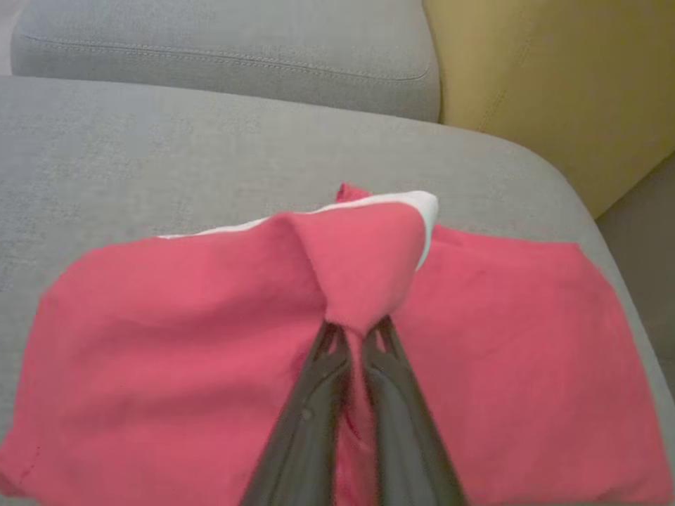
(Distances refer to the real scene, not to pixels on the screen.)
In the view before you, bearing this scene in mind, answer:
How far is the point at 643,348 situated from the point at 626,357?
5.1 cm

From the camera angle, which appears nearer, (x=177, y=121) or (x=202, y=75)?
(x=177, y=121)

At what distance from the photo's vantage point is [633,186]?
1.701 ft

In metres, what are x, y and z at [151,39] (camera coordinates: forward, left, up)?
(0.429, 0.218, 0.250)

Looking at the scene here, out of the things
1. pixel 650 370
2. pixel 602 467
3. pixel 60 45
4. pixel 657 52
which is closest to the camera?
pixel 602 467

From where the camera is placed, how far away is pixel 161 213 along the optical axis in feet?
0.767

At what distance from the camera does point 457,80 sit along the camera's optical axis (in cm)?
47.2

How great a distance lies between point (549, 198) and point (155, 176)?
34.7cm

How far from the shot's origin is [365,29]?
19.65 inches

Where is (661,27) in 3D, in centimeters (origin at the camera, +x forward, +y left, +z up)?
(32.4, -31.3, 22.0)

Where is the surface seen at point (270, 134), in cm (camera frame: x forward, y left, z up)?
(30.7, 5.7, 10.0)

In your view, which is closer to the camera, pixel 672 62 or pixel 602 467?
pixel 602 467

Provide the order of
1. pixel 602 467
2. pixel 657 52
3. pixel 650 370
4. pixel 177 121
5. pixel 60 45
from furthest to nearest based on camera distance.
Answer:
pixel 60 45, pixel 657 52, pixel 177 121, pixel 650 370, pixel 602 467

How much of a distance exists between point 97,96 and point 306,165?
0.191m

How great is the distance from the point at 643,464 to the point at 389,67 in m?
0.481

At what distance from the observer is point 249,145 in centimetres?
29.4

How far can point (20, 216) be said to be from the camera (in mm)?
217

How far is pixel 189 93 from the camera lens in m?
0.330

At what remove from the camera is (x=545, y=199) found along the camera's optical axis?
0.334 metres

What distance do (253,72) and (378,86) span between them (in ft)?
0.510

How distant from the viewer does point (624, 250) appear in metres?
0.558

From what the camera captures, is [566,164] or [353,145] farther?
[566,164]
